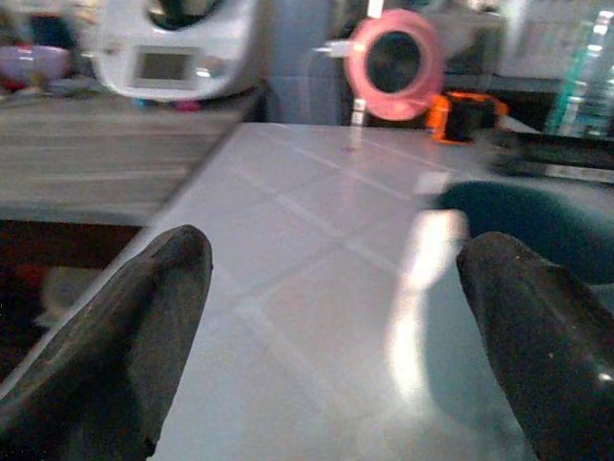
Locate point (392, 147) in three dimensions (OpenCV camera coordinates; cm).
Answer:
(12.0, -10.3, 52.2)

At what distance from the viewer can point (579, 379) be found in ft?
0.194

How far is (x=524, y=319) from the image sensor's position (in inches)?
2.83

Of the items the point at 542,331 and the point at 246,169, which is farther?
the point at 246,169

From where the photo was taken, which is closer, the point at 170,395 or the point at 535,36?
the point at 170,395

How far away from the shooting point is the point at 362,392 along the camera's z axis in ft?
0.584

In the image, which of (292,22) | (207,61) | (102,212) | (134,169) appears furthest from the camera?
(292,22)

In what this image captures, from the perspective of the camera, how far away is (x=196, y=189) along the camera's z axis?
0.385m

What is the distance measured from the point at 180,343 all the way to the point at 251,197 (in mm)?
295

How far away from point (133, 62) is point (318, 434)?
0.703 meters

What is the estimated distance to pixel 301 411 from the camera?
16.8cm

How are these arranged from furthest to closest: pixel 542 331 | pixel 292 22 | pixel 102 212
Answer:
pixel 292 22 → pixel 102 212 → pixel 542 331

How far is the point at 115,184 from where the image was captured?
386mm

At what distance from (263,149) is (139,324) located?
457 millimetres

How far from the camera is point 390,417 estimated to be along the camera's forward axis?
0.166 meters

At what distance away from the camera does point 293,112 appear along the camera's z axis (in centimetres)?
91.8

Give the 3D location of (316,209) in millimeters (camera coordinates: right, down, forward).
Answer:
(11, -13, 347)

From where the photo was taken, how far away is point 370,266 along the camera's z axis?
0.269 metres

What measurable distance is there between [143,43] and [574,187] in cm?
69.0

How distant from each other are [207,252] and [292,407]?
10.4 centimetres

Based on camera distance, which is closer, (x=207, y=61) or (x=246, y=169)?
(x=246, y=169)

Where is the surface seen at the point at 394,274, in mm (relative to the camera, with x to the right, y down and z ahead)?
(61, 34, 262)

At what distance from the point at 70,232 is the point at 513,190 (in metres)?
0.370
